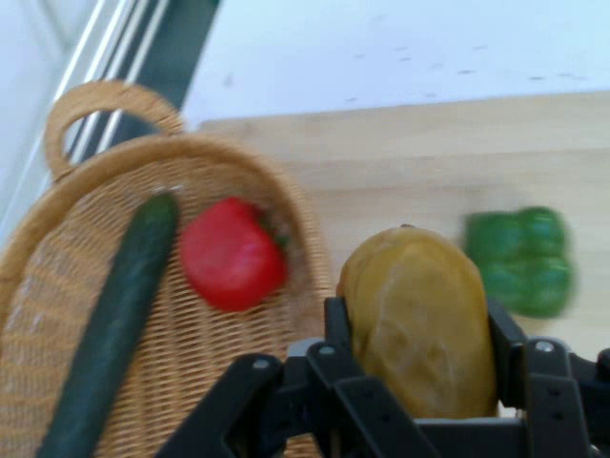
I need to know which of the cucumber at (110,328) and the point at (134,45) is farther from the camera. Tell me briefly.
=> That would be the point at (134,45).
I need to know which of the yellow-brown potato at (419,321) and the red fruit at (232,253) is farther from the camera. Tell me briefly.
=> That would be the red fruit.
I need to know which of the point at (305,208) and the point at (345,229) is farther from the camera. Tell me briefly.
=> That would be the point at (345,229).
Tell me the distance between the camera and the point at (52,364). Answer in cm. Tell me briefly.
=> 44.3cm.
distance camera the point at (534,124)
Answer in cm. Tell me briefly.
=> Depth: 42.5cm.
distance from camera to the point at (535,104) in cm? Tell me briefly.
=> It's about 43.1cm away.
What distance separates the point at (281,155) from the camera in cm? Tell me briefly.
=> Roughly 48.1cm.
